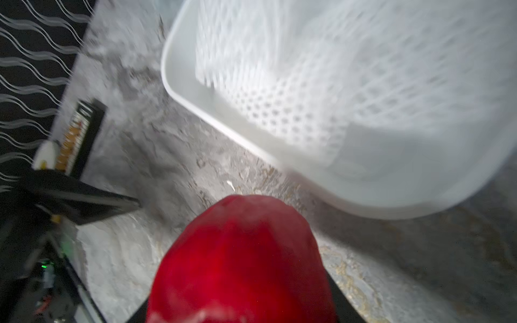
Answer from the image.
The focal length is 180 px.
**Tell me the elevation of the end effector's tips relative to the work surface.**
7.9 cm

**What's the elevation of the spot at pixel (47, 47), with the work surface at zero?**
2.5 cm

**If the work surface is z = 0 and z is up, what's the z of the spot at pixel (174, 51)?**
6.1 cm

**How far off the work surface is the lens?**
17.3 cm

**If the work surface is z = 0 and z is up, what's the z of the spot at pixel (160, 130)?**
0.0 cm

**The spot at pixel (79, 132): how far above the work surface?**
1.6 cm

